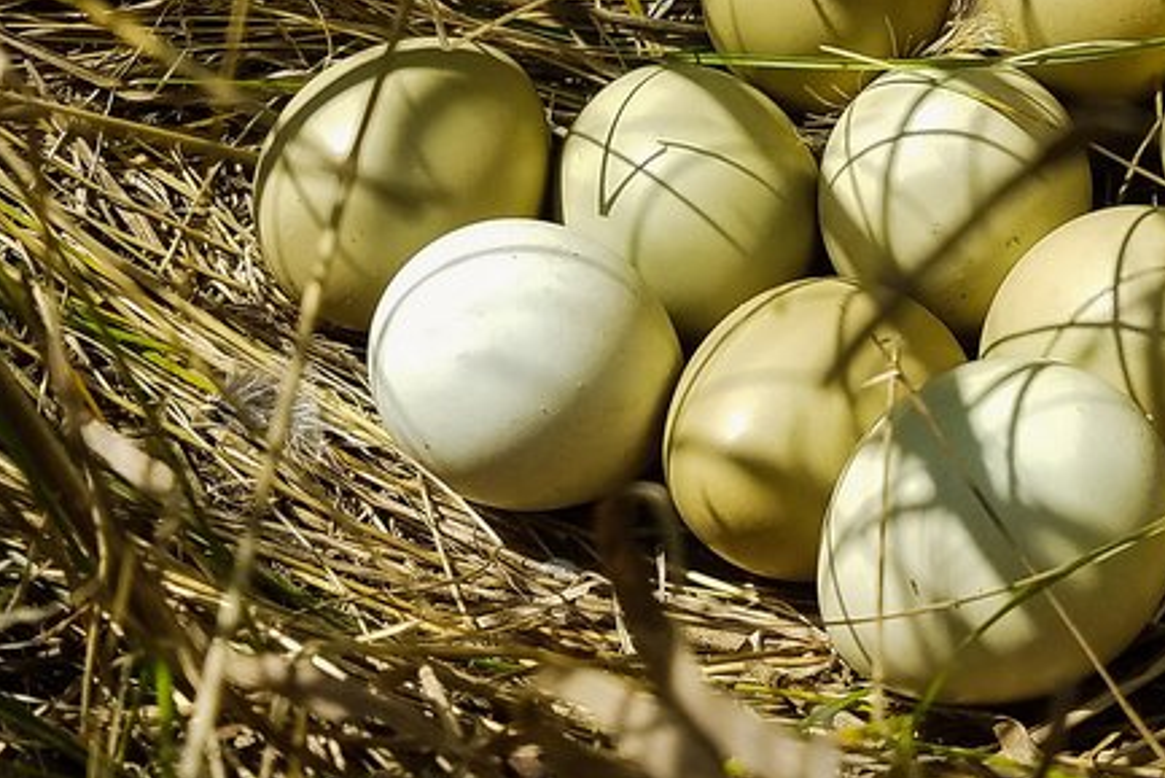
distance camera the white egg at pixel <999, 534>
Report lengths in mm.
I'd estimate 363 mm.

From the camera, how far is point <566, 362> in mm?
Looks like 389 mm.

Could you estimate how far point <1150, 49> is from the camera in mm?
It's about 426 mm away.

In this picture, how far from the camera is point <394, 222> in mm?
Depth: 409 mm.

